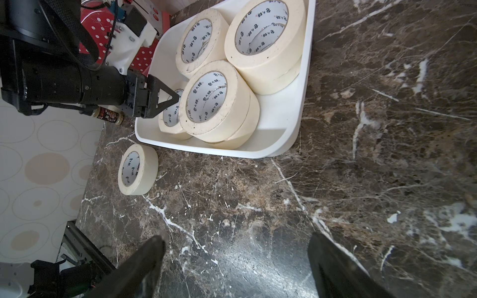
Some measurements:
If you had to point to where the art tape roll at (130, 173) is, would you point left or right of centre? left
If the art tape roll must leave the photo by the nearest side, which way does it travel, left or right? left
